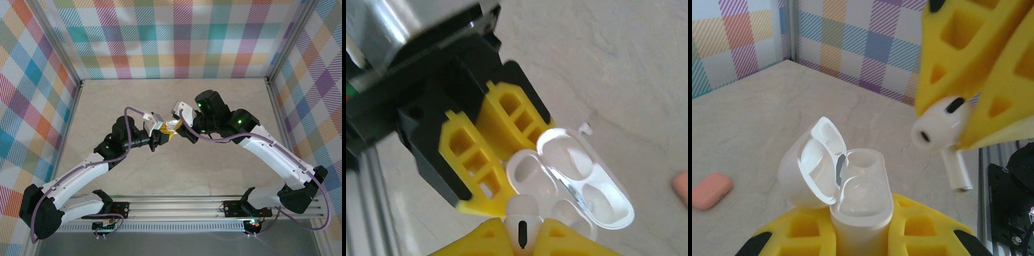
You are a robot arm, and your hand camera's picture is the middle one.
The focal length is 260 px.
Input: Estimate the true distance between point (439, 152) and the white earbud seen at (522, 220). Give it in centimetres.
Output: The actual distance between point (439, 152) and the white earbud seen at (522, 220) is close to 4.5 cm.
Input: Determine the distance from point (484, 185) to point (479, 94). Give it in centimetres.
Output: In the real scene, point (484, 185) and point (479, 94) are separated by 4.4 cm, point to point.
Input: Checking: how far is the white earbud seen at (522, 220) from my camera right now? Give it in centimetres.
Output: The z-distance from the camera to the white earbud seen at (522, 220) is 8.6 cm.
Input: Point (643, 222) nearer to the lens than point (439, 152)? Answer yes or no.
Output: no
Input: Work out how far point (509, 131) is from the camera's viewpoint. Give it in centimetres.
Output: The distance from the camera to point (509, 131) comes out to 12.6 cm.
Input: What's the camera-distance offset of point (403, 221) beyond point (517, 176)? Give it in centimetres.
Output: From the viewpoint, point (403, 221) is farther than point (517, 176) by approximately 25.6 cm.
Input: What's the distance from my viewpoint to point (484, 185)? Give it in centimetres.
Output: The distance between the lens and point (484, 185) is 12.5 cm.
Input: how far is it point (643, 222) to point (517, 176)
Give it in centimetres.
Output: The estimated distance from point (517, 176) to point (643, 222) is 33.5 cm.
